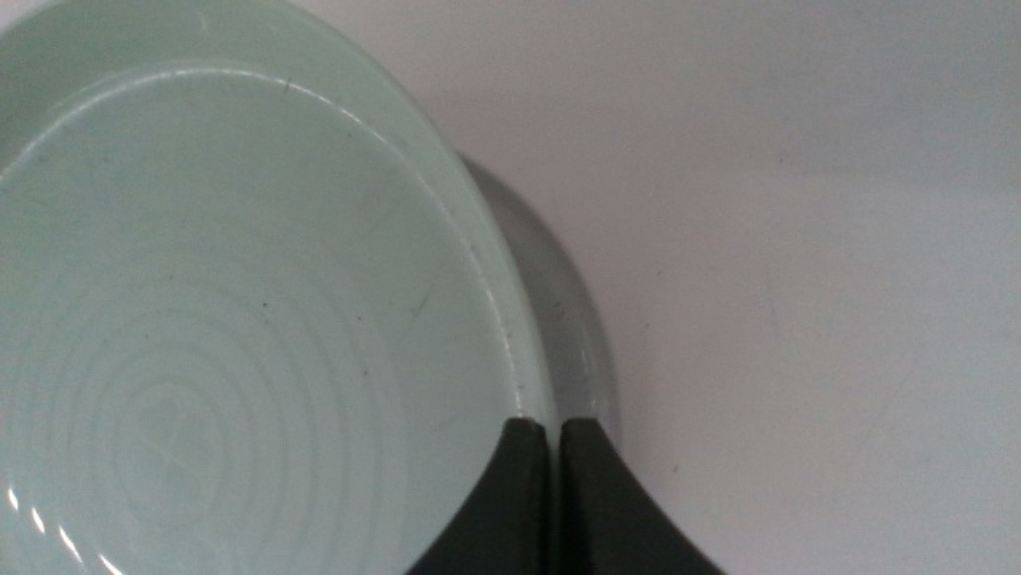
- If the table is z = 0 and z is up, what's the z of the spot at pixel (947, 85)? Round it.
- 0 centimeters
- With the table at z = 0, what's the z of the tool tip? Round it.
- 9 centimeters
